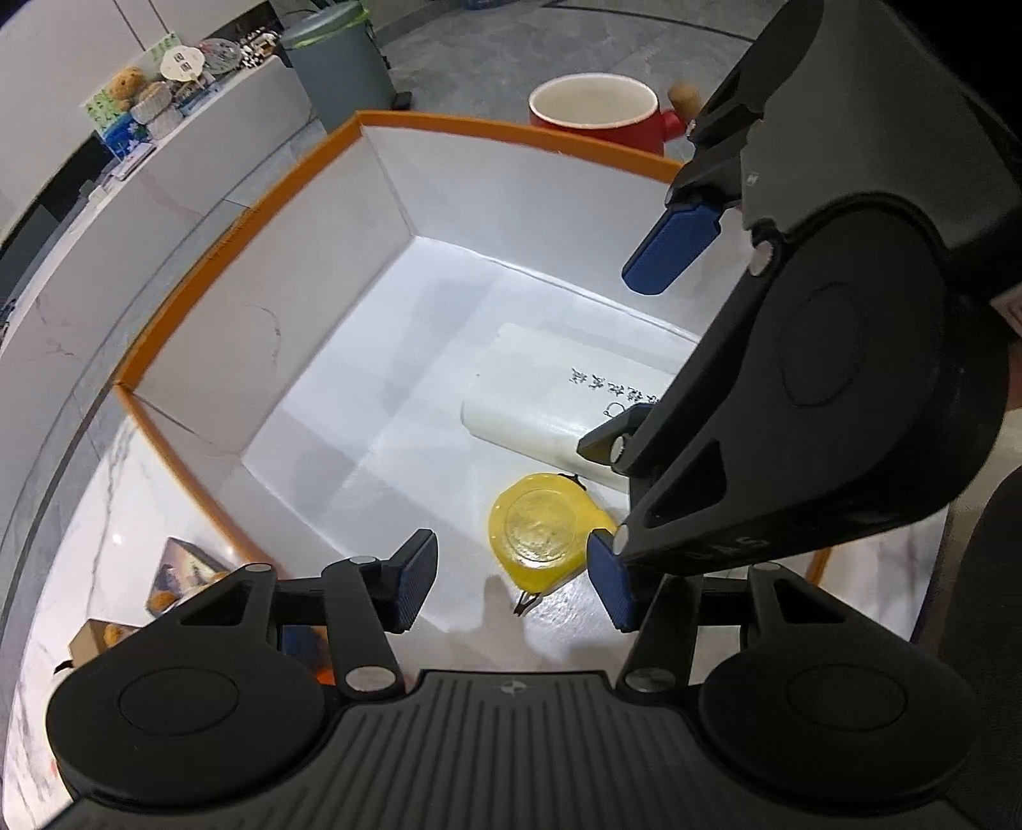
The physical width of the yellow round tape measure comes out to 5.0 cm.
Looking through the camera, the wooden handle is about 23.2 cm away.
